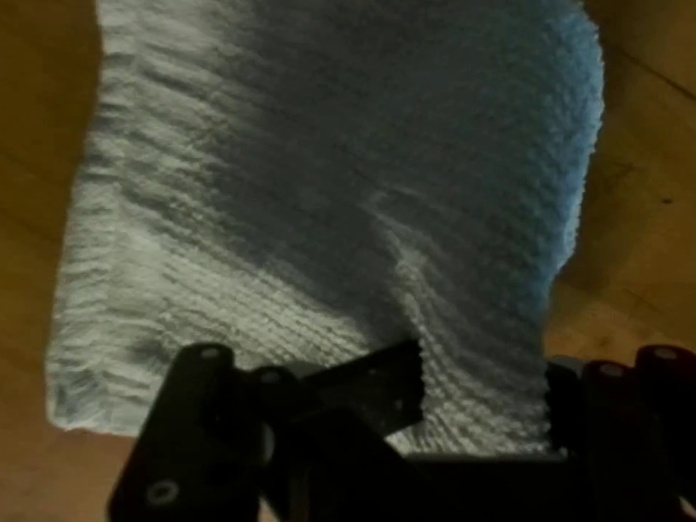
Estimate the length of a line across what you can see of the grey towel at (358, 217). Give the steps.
Actual size ≈ 15.0 cm
Endpoints: (72, 199), (574, 231)
Size in the image = √((574 − 72)² + (231 − 199)²) = 503 px
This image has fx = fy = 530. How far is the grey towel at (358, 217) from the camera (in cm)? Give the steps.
Depth = focal length × actual size / size in the image = 530 × 15.0 / 503 = 15.8 cm
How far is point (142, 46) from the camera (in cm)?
15.9
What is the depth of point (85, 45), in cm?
16.8
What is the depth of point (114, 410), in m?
0.20
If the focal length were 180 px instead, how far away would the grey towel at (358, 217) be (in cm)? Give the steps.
Depth = focal length × actual size / size in the image = 180 × 15.0 / 503 = 5.4 cm
